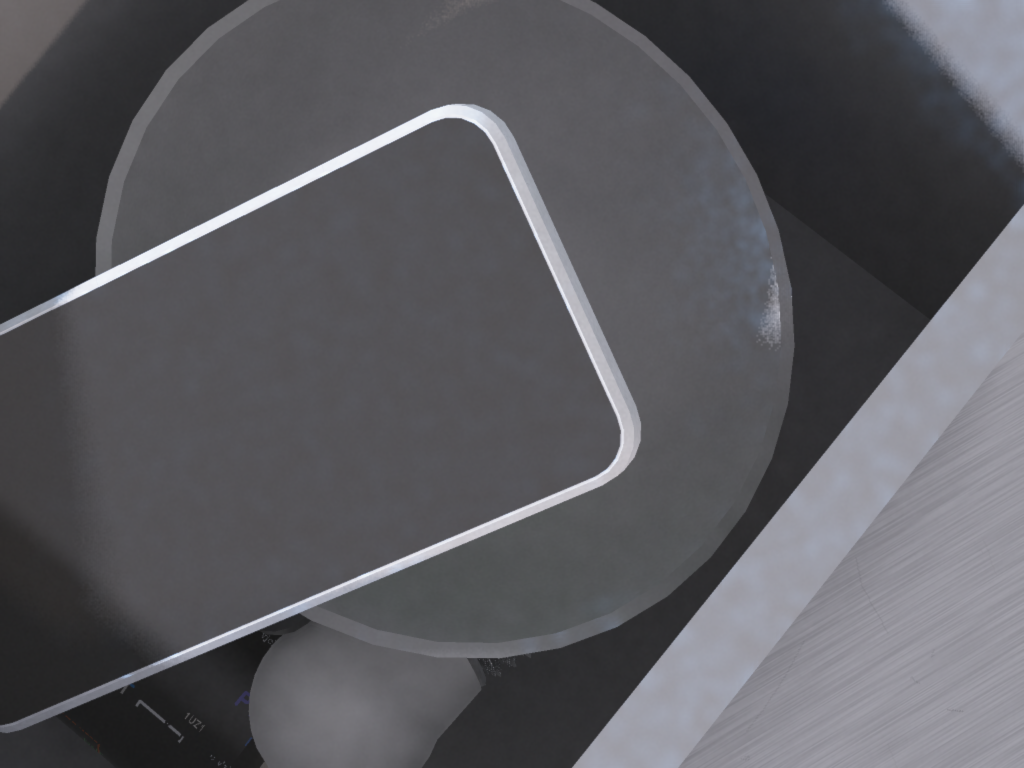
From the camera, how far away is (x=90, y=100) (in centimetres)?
49.7

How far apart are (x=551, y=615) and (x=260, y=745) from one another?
0.084 metres

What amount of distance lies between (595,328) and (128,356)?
89mm

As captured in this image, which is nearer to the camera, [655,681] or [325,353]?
[655,681]

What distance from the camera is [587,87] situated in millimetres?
499

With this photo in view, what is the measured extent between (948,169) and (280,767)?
0.208 metres

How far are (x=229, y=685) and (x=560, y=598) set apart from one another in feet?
0.341

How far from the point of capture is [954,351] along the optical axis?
400 millimetres

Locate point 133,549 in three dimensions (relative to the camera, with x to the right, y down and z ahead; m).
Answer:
(-0.071, 0.031, 0.430)

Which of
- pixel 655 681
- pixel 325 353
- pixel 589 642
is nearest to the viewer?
pixel 655 681

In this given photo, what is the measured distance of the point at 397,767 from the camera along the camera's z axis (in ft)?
1.644

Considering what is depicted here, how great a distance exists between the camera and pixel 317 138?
0.494 m

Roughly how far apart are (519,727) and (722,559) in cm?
7.0

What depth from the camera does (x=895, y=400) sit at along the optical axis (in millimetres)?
397

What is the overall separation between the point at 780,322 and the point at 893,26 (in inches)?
2.80

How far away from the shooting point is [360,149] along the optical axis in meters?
0.405

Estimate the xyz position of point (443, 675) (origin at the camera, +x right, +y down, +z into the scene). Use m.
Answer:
(-0.015, 0.064, 0.505)

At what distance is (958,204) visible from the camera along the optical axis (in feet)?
1.809

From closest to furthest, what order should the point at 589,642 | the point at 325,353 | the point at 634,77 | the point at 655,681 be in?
the point at 655,681
the point at 325,353
the point at 634,77
the point at 589,642

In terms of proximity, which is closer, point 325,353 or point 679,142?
point 325,353

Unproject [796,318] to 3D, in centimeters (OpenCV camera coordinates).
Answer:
(7.8, -1.8, 62.6)

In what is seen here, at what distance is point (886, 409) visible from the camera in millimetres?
397

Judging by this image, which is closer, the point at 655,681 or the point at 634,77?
the point at 655,681
